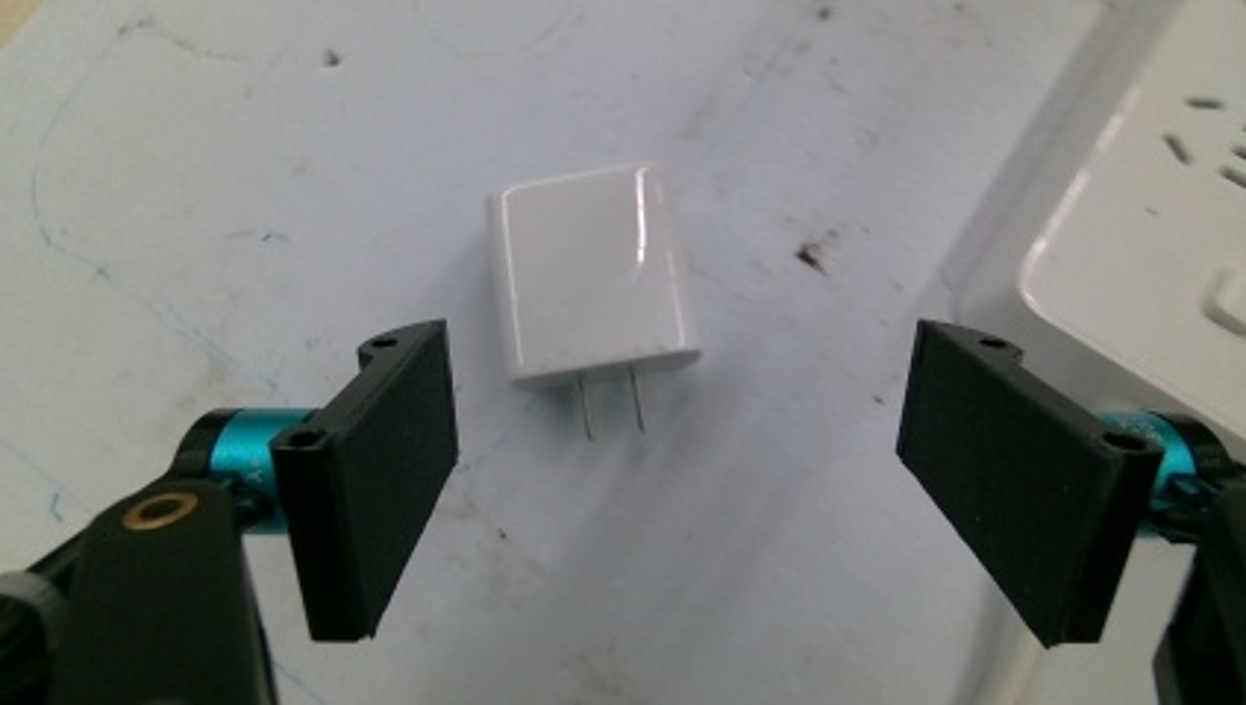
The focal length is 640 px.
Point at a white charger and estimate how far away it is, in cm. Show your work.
Position in the image: (589, 274)
Endpoints: (504, 319), (687, 289)
Apparent size = √((687 − 504)² + (319 − 289)²) = 185 px
True size ≈ 4.4 cm
Distance = focal length × true size / apparent size = 640 × 4.4 / 185 = 15.2 cm
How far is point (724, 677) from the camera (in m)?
0.16
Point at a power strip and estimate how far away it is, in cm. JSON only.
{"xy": [1106, 280], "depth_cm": 14.2}
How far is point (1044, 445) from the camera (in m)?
0.07
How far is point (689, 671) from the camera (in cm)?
15.9
